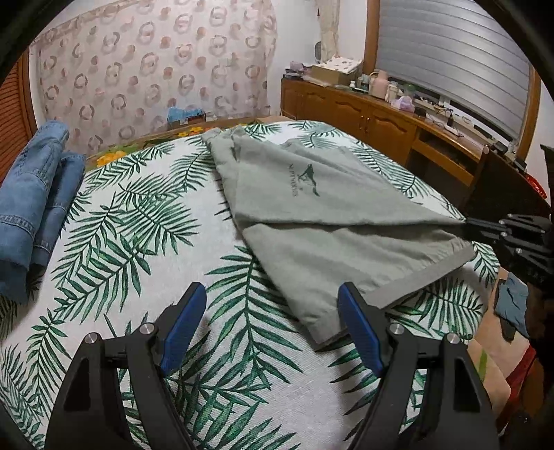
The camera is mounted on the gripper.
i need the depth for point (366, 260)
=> 6.5 inches.
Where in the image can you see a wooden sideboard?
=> (381, 121)
